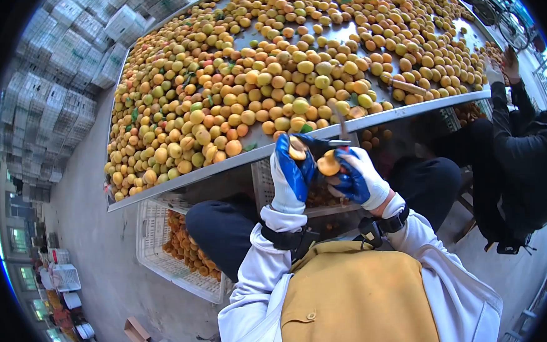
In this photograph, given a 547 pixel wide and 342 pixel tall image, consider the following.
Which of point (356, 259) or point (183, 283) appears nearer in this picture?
point (356, 259)

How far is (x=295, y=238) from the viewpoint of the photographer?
341mm

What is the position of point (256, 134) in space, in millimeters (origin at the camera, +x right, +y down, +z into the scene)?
(-49, -101, 530)

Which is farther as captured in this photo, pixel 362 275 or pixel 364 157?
pixel 364 157

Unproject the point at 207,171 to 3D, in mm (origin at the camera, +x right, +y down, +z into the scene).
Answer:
(-176, 0, 488)

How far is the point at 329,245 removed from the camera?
425 millimetres

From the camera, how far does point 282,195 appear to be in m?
0.322

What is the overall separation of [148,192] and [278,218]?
1.502ft

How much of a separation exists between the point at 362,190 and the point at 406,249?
0.164 metres

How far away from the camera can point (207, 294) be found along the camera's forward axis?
25.72 inches

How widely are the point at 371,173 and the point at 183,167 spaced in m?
0.487

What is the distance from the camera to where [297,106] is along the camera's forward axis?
0.451m

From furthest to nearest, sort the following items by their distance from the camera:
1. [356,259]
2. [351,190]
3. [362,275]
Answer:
1. [351,190]
2. [356,259]
3. [362,275]

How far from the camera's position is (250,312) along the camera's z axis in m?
0.258

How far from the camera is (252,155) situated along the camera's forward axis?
1.515ft

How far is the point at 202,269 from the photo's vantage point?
0.790 metres

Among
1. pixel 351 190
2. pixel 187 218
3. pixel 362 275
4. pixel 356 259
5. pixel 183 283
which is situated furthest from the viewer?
pixel 183 283

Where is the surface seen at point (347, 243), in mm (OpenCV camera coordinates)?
(180, 180, 424)

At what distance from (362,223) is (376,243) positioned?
5.9 cm

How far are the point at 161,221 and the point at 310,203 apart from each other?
31.20 inches

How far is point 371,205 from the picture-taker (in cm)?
32.2

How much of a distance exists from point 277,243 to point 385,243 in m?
0.253
